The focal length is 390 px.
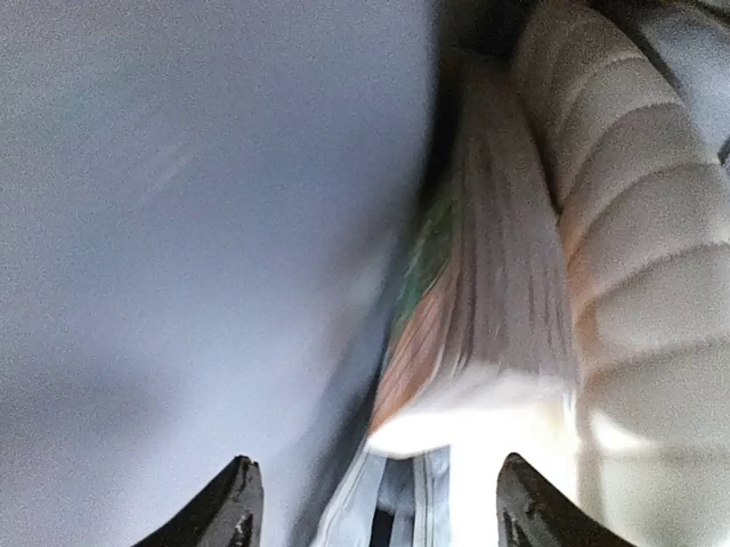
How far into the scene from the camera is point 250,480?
91mm

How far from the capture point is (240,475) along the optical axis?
0.277 ft

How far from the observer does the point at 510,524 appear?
0.265ft

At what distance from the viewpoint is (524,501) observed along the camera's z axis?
0.074 metres

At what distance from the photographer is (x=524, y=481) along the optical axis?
0.251 feet

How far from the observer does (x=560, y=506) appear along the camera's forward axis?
0.204ft

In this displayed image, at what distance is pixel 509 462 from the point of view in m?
0.088

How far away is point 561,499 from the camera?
2.53 inches
